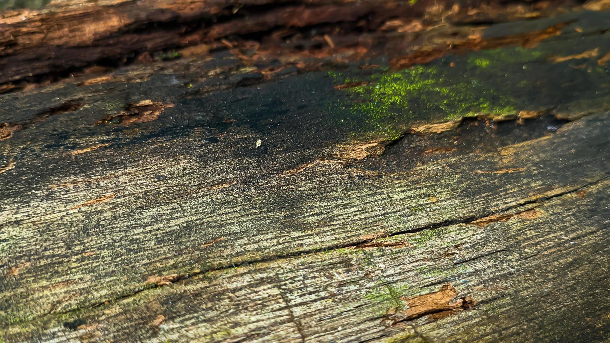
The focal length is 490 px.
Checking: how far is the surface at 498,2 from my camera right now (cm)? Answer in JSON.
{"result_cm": 25.5}
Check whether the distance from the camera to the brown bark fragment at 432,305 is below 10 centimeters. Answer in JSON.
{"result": false}
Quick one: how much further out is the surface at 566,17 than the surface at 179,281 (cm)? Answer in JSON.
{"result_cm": 6.0}
